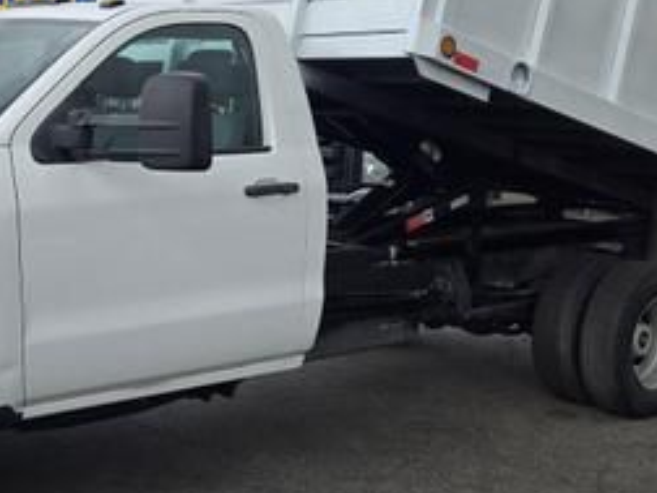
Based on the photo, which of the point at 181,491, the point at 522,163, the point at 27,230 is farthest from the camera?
the point at 522,163

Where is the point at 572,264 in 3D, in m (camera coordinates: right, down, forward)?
(1.33, 0.10, 7.13)

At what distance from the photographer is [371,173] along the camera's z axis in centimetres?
1009

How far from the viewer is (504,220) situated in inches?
283

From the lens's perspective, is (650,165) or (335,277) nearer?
(335,277)

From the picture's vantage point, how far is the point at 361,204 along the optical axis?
22.7 ft

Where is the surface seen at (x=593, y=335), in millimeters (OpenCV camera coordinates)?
(1368, 457, 6784)

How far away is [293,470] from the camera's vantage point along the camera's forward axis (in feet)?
18.7

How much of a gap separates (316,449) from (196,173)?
6.36ft

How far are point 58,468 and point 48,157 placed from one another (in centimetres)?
186

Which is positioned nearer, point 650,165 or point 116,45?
point 116,45

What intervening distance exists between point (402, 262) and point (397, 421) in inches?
36.2

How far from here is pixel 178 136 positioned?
408 cm

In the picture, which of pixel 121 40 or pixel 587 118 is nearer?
pixel 121 40

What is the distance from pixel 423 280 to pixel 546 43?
1.34 metres

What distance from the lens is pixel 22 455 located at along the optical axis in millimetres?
5665

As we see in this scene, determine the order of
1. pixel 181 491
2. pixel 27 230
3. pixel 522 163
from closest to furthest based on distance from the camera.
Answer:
pixel 27 230
pixel 181 491
pixel 522 163

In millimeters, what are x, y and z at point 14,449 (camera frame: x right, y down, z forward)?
(-1443, 936, 5738)

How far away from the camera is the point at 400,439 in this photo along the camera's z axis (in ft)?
20.8

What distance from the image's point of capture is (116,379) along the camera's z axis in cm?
450

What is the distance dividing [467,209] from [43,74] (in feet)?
10.4

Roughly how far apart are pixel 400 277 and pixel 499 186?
4.04 ft

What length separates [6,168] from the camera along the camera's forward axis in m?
4.09
